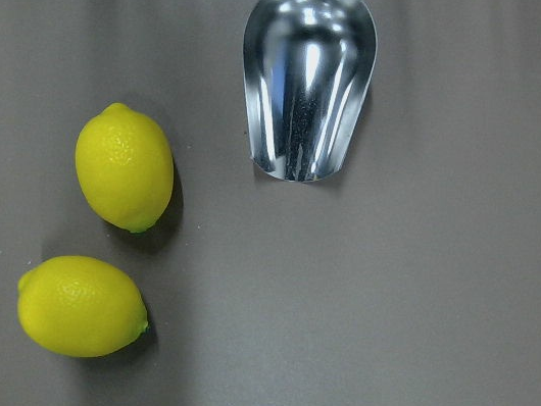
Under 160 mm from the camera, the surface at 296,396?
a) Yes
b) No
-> b) No
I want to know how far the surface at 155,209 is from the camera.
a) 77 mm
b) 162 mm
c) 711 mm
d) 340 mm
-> d) 340 mm
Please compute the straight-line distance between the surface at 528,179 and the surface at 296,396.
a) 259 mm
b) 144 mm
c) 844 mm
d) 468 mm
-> a) 259 mm
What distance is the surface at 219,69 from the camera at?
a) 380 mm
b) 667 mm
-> a) 380 mm
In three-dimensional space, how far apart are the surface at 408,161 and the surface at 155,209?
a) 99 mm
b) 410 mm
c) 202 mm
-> c) 202 mm
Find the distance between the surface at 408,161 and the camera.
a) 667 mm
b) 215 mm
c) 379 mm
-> c) 379 mm
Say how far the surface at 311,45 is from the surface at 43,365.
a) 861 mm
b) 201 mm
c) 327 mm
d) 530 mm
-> c) 327 mm
